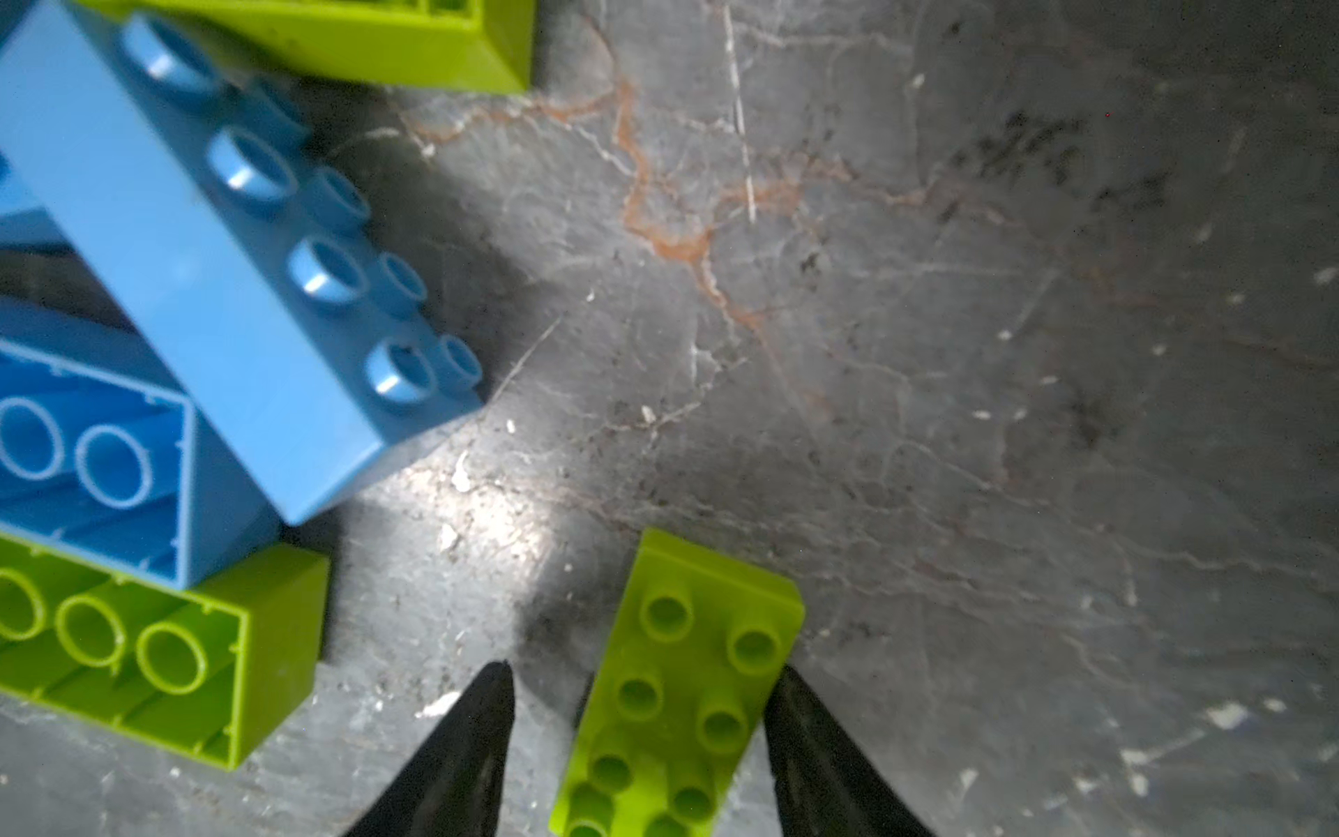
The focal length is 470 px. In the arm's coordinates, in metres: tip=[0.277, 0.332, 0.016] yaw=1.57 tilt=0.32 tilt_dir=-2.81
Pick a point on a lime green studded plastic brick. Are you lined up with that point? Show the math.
Lime green studded plastic brick: at (708, 614)
Where the gripper would land: (638, 685)
Error right in the image ≈ 0.013 m
Error up in the image ≈ 0.019 m
Image right, in the arm's axes = (cos(yaw), sin(yaw)) = (cos(1.57), sin(1.57)) = (0.001, 1.000)
Image up, in the arm's axes = (-sin(yaw), cos(yaw)) = (-1.000, 0.001)
Move = error right × image right + error up × image up = 0.013 × (0.001, 1.000) + 0.019 × (-1.000, 0.001) = (-0.019, 0.013) m
Target = tip + move = (0.277, 0.332) + (-0.019, 0.013) = (0.258, 0.345) m
Length of the move = √((-0.019)² + 0.013²) = 0.023 m
Lined up (within 0.02 m)? 0.023 ≥ 0.02, so no
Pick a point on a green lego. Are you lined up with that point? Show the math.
Green lego: at (462, 44)
Where the gripper would land: (638, 685)
Error right in the image ≈ -0.022 m
Error up in the image ≈ 0.102 m
Image right, in the arm's axes = (cos(yaw), sin(yaw)) = (cos(1.57), sin(1.57)) = (0.001, 1.000)
Image up, in the arm's axes = (-sin(yaw), cos(yaw)) = (-1.000, 0.001)
Move = error right × image right + error up × image up = -0.022 × (0.001, 1.000) + 0.102 × (-1.000, 0.001) = (-0.102, -0.022) m
Target = tip + move = (0.277, 0.332) + (-0.102, -0.022) = (0.175, 0.310) m
Length of the move = √((-0.102)² + (-0.022)²) = 0.104 m
Lined up (within 0.02 m)? 0.104 ≥ 0.02, so no
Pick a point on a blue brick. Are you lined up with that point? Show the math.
Blue brick: at (216, 231)
Where the gripper would land: (638, 685)
Error right in the image ≈ -0.051 m
Error up in the image ≈ 0.077 m
Image right, in the arm's axes = (cos(yaw), sin(yaw)) = (cos(1.57), sin(1.57)) = (0.001, 1.000)
Image up, in the arm's axes = (-sin(yaw), cos(yaw)) = (-1.000, 0.001)
Move = error right × image right + error up × image up = -0.051 × (0.001, 1.000) + 0.077 × (-1.000, 0.001) = (-0.077, -0.051) m
Target = tip + move = (0.277, 0.332) + (-0.077, -0.051) = (0.200, 0.281) m
Length of the move = √((-0.077)² + (-0.051)²) = 0.092 m
Lined up (within 0.02 m)? 0.092 ≥ 0.02, so no
